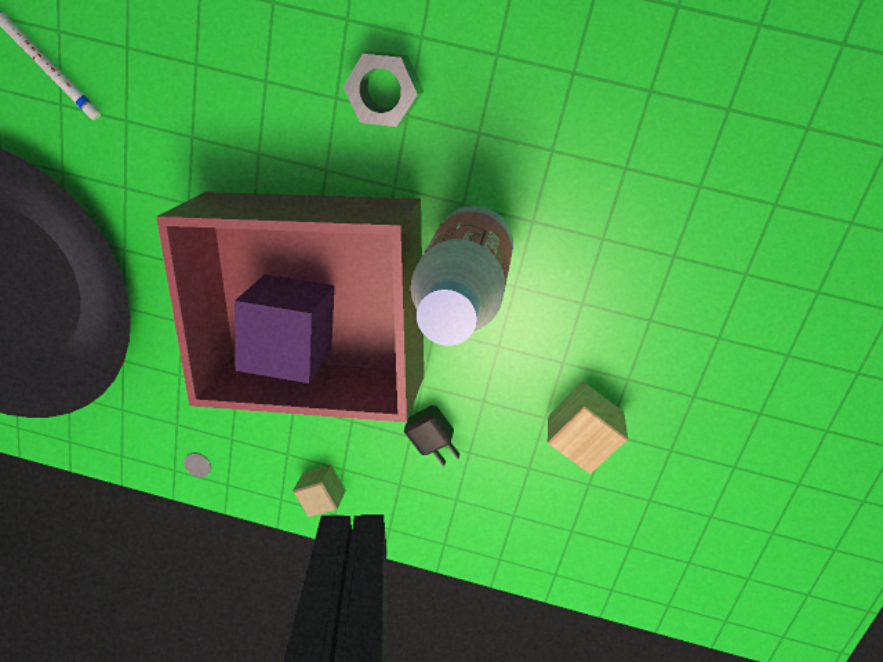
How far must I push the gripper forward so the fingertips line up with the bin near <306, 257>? roughly 32.8 cm
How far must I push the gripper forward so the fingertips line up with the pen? roughly 36.4 cm
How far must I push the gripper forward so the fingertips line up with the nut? roughly 32.2 cm
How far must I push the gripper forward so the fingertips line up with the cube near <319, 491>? roughly 28.1 cm
